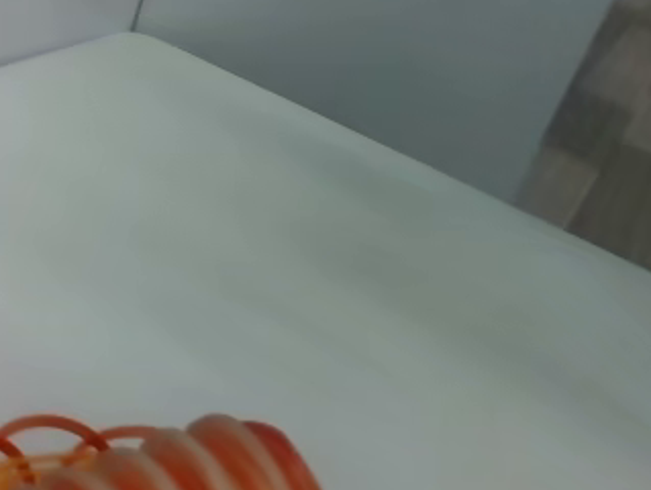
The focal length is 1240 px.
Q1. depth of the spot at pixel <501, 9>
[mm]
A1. That's 939 mm.

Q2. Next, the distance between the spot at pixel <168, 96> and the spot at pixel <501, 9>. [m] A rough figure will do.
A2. Around 0.28 m.

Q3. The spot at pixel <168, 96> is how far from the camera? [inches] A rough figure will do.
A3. That's 31 in.

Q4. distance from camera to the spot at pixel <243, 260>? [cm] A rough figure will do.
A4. 63 cm or so.

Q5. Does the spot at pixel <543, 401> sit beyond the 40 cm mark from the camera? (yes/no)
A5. yes

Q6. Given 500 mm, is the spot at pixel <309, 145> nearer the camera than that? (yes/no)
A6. no

